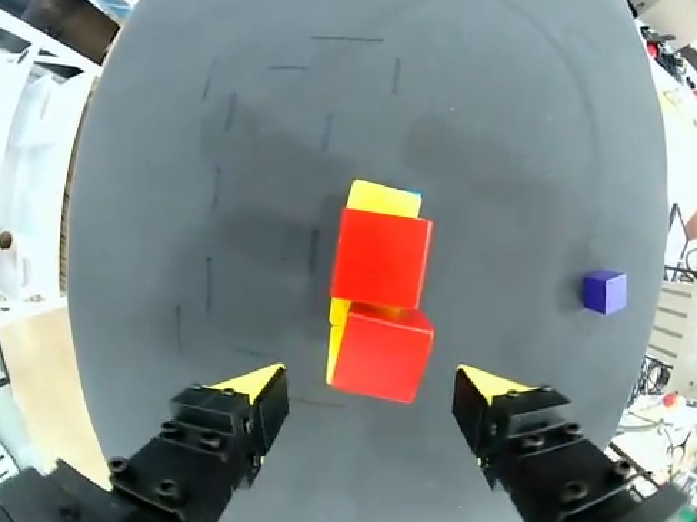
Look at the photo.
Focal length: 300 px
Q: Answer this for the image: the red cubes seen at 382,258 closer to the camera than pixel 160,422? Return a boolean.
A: true
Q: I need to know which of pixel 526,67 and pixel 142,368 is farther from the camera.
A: pixel 142,368
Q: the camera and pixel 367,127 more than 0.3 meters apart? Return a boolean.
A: false
